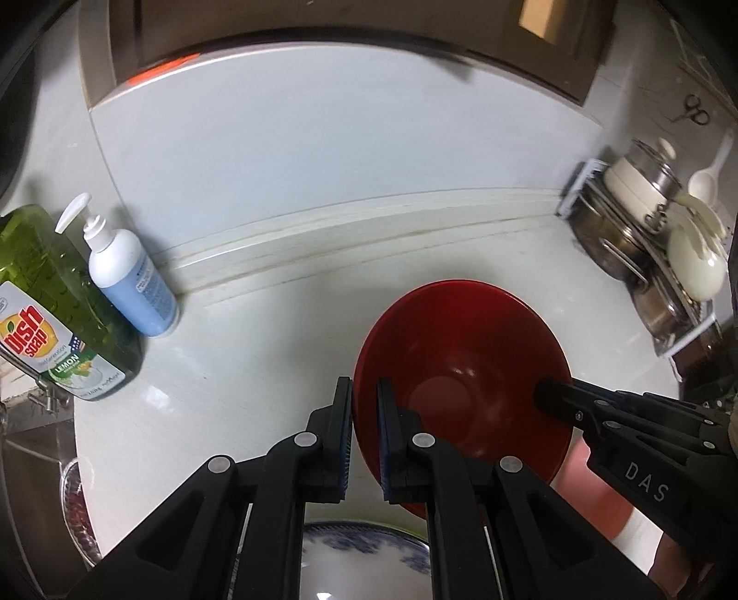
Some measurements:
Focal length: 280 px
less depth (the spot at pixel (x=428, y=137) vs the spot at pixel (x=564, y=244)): the spot at pixel (x=428, y=137)
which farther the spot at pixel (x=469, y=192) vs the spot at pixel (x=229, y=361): the spot at pixel (x=469, y=192)
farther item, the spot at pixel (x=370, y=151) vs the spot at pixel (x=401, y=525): the spot at pixel (x=370, y=151)
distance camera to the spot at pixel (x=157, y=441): 197 millimeters
